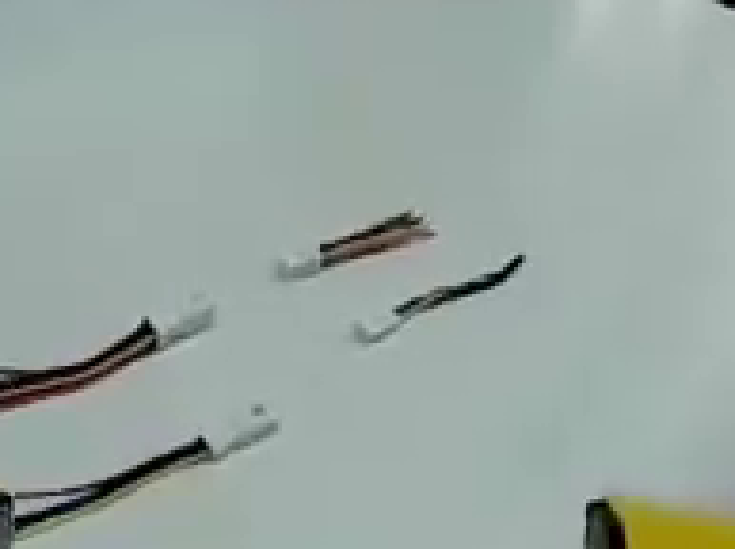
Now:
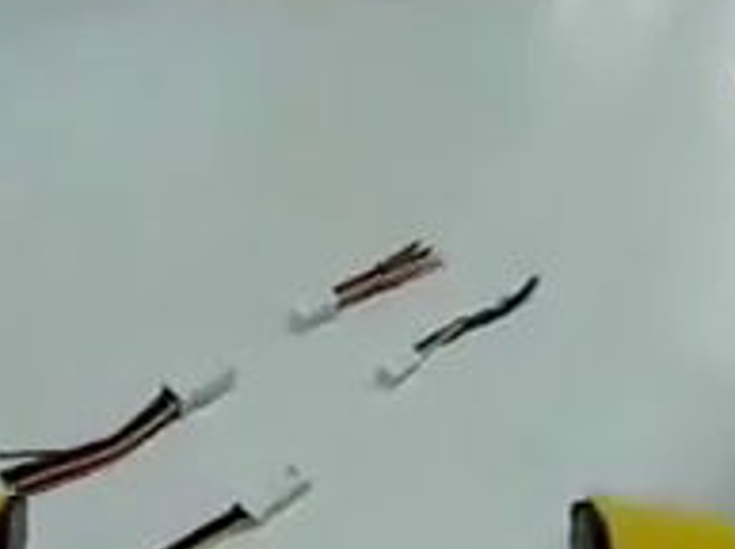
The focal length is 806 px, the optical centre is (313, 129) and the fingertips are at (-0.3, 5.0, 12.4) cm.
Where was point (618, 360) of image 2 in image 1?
[600, 344]
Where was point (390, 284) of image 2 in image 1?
[378, 247]
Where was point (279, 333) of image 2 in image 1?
[264, 280]
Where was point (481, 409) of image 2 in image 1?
[461, 375]
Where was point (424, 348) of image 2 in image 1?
[404, 312]
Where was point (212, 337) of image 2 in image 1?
[194, 276]
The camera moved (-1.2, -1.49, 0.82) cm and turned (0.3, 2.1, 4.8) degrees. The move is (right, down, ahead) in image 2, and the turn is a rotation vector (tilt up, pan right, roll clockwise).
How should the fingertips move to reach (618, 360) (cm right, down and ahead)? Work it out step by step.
Same point in image 1: (600, 344)
Lens distortion: too large to triangulate
Depth ≈ 31.3 cm
Right of the camera ≈ 12.9 cm
Down from the camera ≈ 9.7 cm
Offset = (right, down, depth) - fingertips = (12.9, 9.7, 31.3) - (-0.3, 5.0, 12.4) = (13.2, 4.7, 18.9) cm
Would the fingertips close on that exact spot? no
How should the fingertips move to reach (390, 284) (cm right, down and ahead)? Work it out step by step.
Same point in image 1: (378, 247)
Lens distortion: small
Corrected for the turn = (378, 247) rotated by (-0.3, -2.1, -4.8) degrees = (358, 246)
Shift in y = 246 - 284 = -38 px
Pixels from centre = 246 - 129 = 117 px
Depth = (focal length * move down - pixels from centre * move ahead) / shift = (806 * (-1.49) - 117 * 0.82) / (-38) = (-1200.94 - 95.94) / (-38) = -1296.88 / (-38) = 34.1 cm
Right of the camera = (x - centre x) * depth / focal length = (390 - 313) * 34.1 / 806 = 3.3 cm
Down from the camera = (y - centre y) * depth / focal length = (284 - 129) * 34.1 / 806 = 6.6 cm
Offset = (right, down, depth) - fingertips = (3.3, 6.6, 34.1) - (-0.3, 5.0, 12.4) = (3.6, 1.6, 21.7) cm
Would the fingertips close on that exact spot? no
